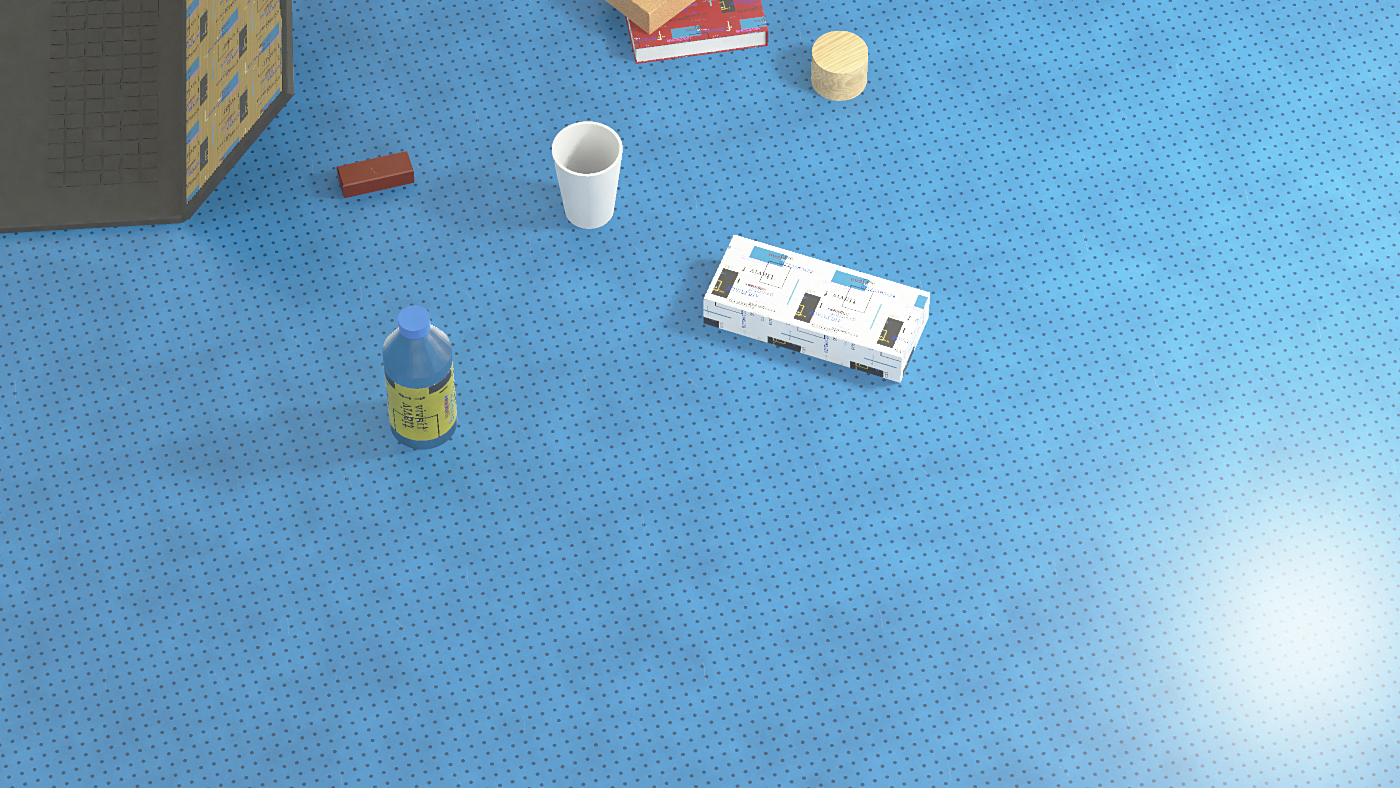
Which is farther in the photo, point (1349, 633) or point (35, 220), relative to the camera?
point (35, 220)

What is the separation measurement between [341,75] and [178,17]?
0.609ft

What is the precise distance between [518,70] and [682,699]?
781 millimetres

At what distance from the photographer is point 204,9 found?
4.26m

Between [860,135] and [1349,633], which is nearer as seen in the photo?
[1349,633]

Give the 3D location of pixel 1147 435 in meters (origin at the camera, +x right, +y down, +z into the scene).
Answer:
(0.433, 0.040, 4.011)

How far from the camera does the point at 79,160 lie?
4.20 meters

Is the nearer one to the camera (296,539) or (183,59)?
(296,539)

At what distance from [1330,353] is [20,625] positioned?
4.249 ft

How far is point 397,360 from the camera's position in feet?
12.81

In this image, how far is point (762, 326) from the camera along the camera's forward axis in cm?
405.7

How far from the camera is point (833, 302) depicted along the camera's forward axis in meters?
4.05

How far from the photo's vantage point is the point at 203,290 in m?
4.11

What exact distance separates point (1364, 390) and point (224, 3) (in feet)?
3.97

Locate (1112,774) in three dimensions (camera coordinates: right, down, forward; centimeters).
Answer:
(37.7, 34.8, 378.8)

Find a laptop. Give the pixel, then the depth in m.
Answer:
[132,105], 4.237 m

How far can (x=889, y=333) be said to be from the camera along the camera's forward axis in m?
4.03

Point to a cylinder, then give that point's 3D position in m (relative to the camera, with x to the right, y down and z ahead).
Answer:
(839, 65), at (0.142, -0.335, 4.229)

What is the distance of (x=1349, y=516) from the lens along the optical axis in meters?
3.96
